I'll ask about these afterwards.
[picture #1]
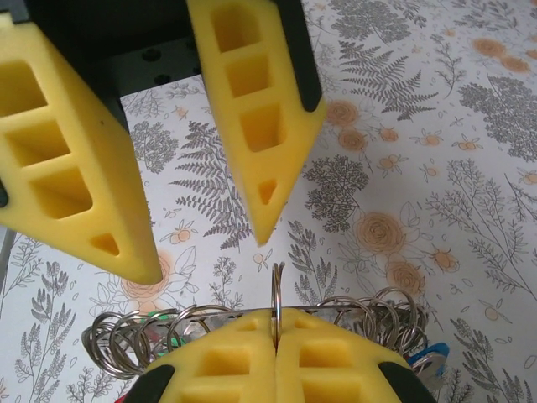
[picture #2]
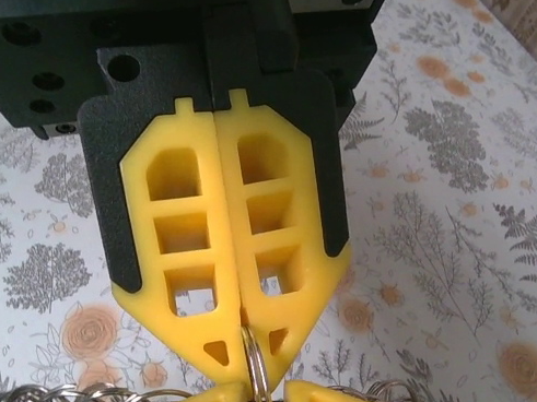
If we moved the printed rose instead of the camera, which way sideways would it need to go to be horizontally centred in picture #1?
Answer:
Left.
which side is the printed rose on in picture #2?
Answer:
Left.
